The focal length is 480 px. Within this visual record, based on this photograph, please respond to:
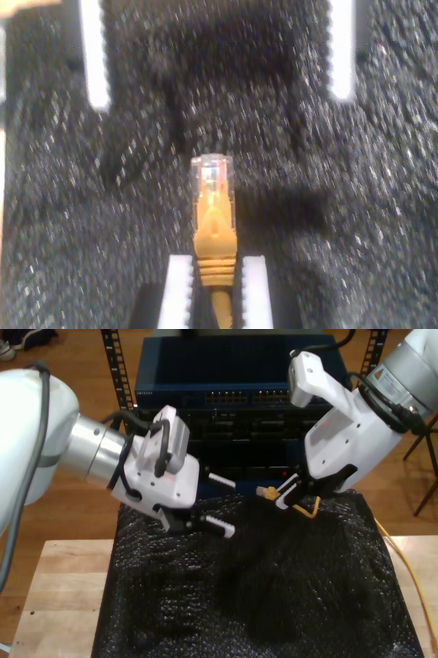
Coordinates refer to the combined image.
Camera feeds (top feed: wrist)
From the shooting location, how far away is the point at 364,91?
0.432 metres

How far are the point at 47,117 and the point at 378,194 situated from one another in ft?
1.053

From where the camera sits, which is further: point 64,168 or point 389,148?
point 64,168

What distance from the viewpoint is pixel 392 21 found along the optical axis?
0.441 m

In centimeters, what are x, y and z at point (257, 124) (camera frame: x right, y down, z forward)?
(3.6, -3.7, 44.1)

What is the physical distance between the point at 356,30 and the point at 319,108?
0.082 metres

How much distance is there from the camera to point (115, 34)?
0.484 meters

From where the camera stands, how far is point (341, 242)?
1.338 feet

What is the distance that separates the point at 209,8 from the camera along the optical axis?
47.3 cm

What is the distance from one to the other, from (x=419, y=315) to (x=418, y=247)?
0.054m

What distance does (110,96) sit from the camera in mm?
470

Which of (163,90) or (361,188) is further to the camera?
(163,90)

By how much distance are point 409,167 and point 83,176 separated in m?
0.295

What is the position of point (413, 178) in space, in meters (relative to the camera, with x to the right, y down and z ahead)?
(0.166, 0.012, 0.410)

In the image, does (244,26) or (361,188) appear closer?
(361,188)

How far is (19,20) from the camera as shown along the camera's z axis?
0.510m

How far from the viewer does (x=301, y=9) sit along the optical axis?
45.7 centimetres

